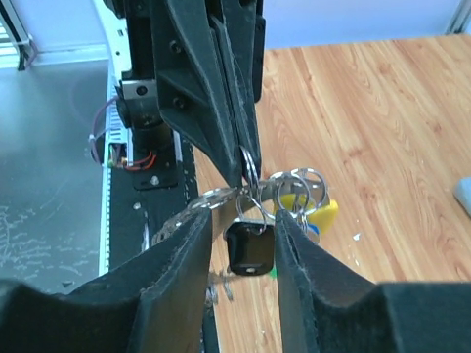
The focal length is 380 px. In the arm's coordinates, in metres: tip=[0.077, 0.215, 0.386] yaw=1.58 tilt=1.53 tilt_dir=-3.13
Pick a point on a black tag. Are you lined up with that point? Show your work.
Black tag: at (249, 240)
Going straight down, the gripper lands at: (241, 234)
Offset right in the picture ~ 0.004 m
Offset up in the picture ~ -0.001 m
Picture right, in the arm's axes = (cos(yaw), sin(yaw)) = (cos(1.58), sin(1.58)) = (-0.009, 1.000)
Picture up, in the arm's axes = (-sin(yaw), cos(yaw)) = (-1.000, -0.009)
Move = offset right * picture right + offset up * picture up = 0.004 * (-0.009, 1.000) + (-0.001) * (-1.000, -0.009) = (0.001, 0.004) m
Target = tip + move = (0.077, 0.215) + (0.001, 0.004) = (0.078, 0.219) m
Length of the move = sqrt(0.001**2 + 0.004**2) = 0.004 m
Lined up (within 0.02 m)? 0.004 < 0.02, so yes
